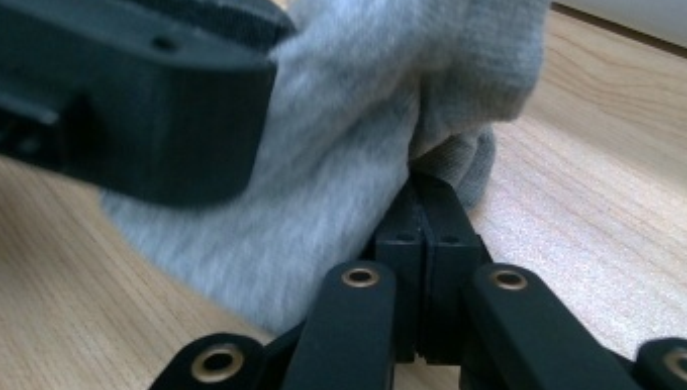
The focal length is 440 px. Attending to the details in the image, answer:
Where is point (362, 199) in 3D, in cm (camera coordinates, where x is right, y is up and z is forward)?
(0.4, -0.1, 8.2)

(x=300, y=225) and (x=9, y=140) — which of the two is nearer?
(x=9, y=140)

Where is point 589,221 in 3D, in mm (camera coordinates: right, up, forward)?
(61, -7, 105)

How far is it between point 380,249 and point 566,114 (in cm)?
8.2

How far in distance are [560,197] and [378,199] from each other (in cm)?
6.1

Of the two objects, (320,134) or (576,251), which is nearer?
(320,134)

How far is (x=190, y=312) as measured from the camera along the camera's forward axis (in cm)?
11.4

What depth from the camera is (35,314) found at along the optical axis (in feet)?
0.400

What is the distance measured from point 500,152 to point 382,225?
58mm

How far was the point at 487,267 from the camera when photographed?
0.071 metres

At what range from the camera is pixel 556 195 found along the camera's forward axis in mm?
111

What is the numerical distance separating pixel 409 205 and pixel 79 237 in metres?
0.101

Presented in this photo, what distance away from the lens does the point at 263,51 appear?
0.203 ft

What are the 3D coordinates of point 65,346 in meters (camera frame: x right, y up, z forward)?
(-0.070, -0.038, 0.115)

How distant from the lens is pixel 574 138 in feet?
0.388

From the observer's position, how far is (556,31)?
0.457 ft

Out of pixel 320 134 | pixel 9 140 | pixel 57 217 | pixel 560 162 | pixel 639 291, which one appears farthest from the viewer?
pixel 57 217

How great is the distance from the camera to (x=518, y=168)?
4.60 inches

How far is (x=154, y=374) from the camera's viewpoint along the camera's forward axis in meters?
0.107

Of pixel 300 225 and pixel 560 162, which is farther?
pixel 560 162

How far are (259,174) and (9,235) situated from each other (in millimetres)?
113

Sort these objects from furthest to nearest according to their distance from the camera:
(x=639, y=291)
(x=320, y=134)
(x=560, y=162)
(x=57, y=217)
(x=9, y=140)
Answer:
(x=57, y=217), (x=560, y=162), (x=639, y=291), (x=320, y=134), (x=9, y=140)

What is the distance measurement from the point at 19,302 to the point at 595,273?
5.89 inches
